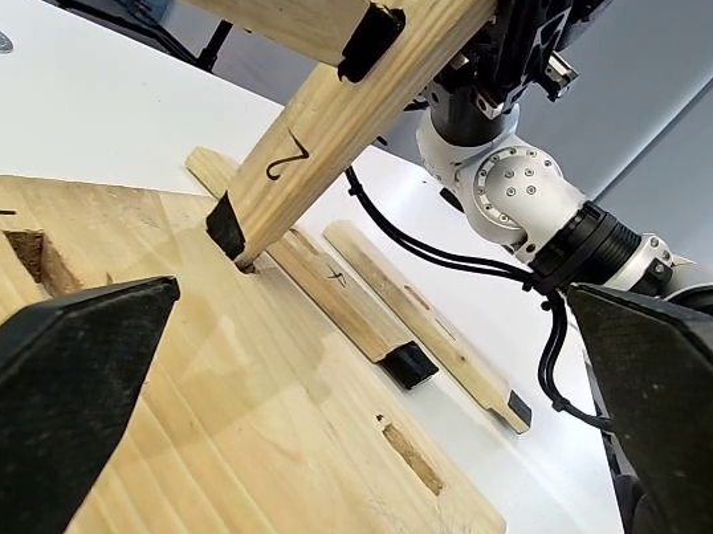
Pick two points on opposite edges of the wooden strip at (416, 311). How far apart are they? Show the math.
Physical size ≈ 24.2 cm
Opposite edges: (334, 222), (526, 429)
Apparent size = √((526 − 334)² + (429 − 222)²) = 282 px
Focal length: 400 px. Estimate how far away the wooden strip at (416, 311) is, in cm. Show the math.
Depth = focal length × physical size / apparent size = 400 × 24.2 / 282 = 34.3 cm
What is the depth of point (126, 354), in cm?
7.8
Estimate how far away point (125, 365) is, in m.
0.078
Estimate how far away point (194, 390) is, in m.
0.146
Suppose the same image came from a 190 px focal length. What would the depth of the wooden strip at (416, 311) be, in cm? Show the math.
Depth = focal length × physical size / apparent size = 190 × 24.2 / 282 = 16.3 cm
